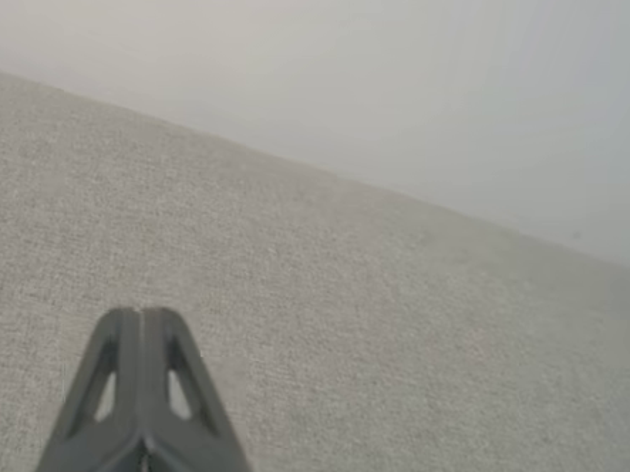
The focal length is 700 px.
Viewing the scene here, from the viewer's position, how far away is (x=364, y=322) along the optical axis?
0.349 meters

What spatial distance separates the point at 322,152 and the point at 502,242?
23.9cm

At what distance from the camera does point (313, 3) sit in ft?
2.057

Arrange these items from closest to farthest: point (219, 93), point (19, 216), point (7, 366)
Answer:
point (7, 366)
point (19, 216)
point (219, 93)

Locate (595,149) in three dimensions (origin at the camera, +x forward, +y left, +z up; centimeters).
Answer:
(79.1, -28.1, 9.1)

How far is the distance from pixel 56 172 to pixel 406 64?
1.374ft

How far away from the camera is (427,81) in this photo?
69.9cm

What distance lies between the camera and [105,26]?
58.7 centimetres

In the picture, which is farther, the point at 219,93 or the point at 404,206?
the point at 219,93

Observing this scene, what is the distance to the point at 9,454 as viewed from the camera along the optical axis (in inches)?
8.18

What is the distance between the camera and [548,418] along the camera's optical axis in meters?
0.352

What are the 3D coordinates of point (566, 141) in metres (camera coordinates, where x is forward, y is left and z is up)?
(0.776, -0.250, 0.098)

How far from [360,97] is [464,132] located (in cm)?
11.8

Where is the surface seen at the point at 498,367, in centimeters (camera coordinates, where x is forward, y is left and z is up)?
(37.0, -8.7, -6.3)

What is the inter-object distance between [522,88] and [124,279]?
0.538 metres

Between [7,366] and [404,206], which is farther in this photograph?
[404,206]

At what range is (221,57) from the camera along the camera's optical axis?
63.2cm

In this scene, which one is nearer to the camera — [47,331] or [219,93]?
[47,331]

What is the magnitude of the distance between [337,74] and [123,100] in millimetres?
202

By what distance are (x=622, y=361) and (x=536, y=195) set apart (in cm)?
39.6

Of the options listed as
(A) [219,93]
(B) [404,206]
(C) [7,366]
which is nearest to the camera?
(C) [7,366]

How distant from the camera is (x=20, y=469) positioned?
0.672 ft

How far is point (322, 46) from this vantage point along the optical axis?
25.67 inches
